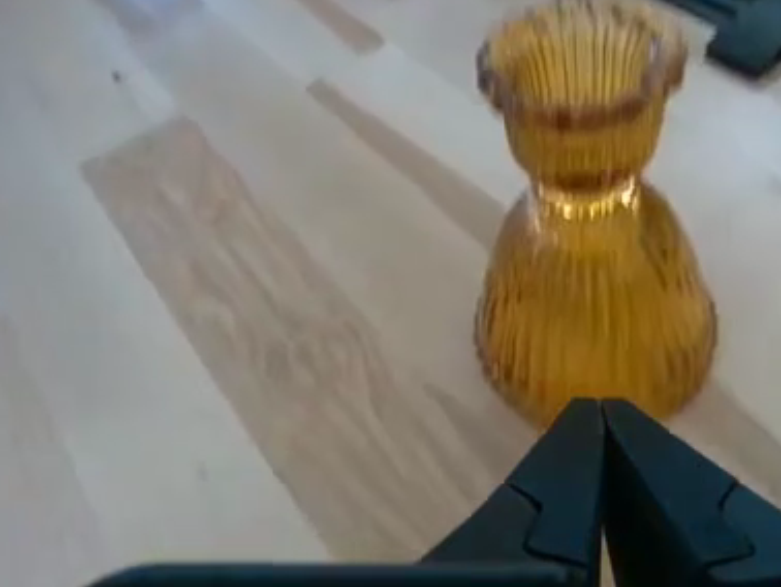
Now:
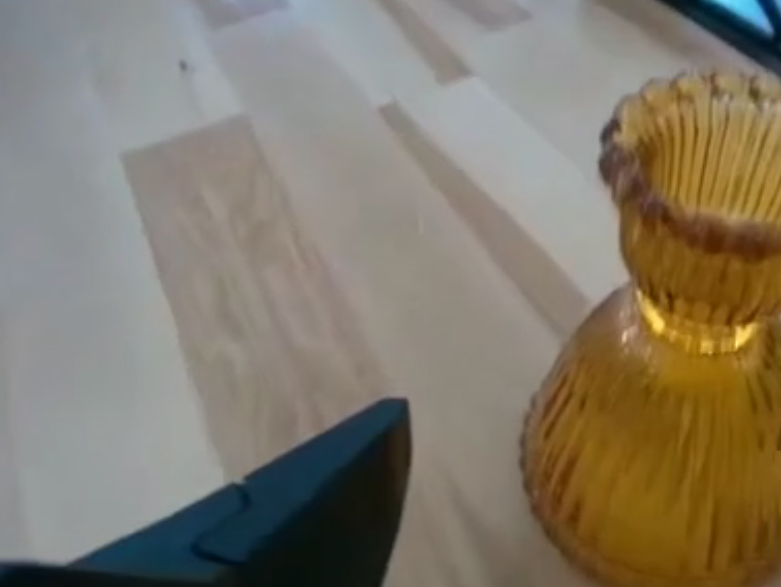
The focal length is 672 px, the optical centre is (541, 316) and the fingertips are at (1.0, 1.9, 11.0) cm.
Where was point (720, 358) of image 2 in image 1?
[604, 222]
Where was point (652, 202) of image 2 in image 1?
[517, 104]
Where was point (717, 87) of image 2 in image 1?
[561, 6]
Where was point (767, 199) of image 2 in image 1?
[605, 84]
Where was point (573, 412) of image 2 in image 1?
[505, 303]
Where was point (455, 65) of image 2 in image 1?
[369, 36]
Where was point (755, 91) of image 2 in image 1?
[589, 4]
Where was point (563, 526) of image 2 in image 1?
[517, 393]
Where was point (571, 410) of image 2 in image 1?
[503, 301]
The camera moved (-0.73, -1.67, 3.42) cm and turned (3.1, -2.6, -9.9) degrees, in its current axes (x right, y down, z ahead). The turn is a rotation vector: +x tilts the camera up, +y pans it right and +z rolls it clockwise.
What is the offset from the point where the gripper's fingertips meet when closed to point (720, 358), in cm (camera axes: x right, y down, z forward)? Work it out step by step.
In image 1: (604, 222)
Lens distortion: small
Corrected for the turn = (604, 222) rotated by (-3.1, 2.6, 9.9) degrees = (646, 273)
Parallax in y = 273 - 358 = -85 px
Pixels from centre = 273 - 316 = -43 px
Depth = (focal length · move down - pixels from centre · move ahead) / parallax = (672 · (-1.67) - (-43) · 3.42) / (-85) = (-1122.24 - (-147.06)) / (-85) = -975.18 / (-85) = 11.5 cm
Right of the camera = (x - centre x) · depth / focal length = (720 - 541) · 11.5 / 672 = 3.1 cm
Down from the camera = (y - centre y) · depth / focal length = (358 - 316) · 11.5 / 672 = 0.7 cm
From the fingertips = (right, down, depth) - fingertips = (3.1, 0.7, 11.5) - (1.0, 1.9, 11.0) = (2.1, -1.2, 0.5) cm
Between the fingers? maybe
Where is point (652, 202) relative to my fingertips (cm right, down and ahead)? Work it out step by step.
In image 1: (517, 104)
Lens distortion: small
Corrected for the turn = (517, 104) rotated by (-3.1, 2.6, 9.9) degrees = (581, 145)
Parallax in x = 581 - 652 = -71 px
Pixels from centre = 581 - 541 = 40 px
Depth = (focal length · move right - pixels from centre · move ahead) / parallax = (672 · (-0.73) - 40 · 3.42) / (-71) = (-490.56 - 136.8) / (-71) = -627.36 / (-71) = 8.8 cm
Right of the camera = (x - centre x) · depth / focal length = (652 - 541) · 8.8 / 672 = 1.5 cm
Down from the camera = (y - centre y) · depth / focal length = (202 - 316) · 8.8 / 672 = -1.5 cm
From the fingertips = (right, down, depth) - fingertips = (1.5, -1.5, 8.8) - (1.0, 1.9, 11.0) = (0.5, -3.4, -2.2) cm
Between the fingers? no
